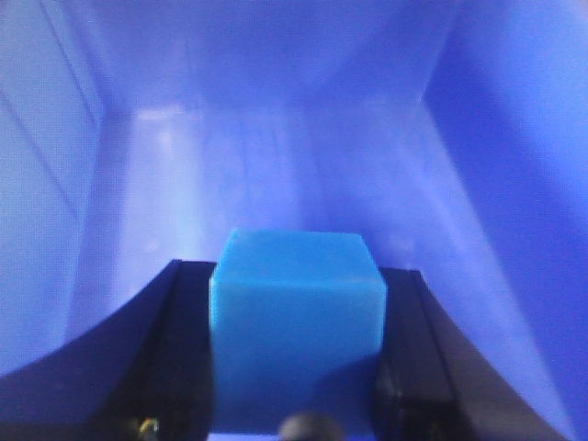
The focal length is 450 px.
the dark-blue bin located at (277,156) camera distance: 396 millimeters.
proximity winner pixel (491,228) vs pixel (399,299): Pixel (399,299).
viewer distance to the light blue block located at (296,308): 85 millimeters.
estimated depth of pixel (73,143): 348 millimeters.
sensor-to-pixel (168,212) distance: 357 millimeters.
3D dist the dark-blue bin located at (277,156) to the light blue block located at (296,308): 317 millimeters.
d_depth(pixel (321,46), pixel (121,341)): 308 millimeters.
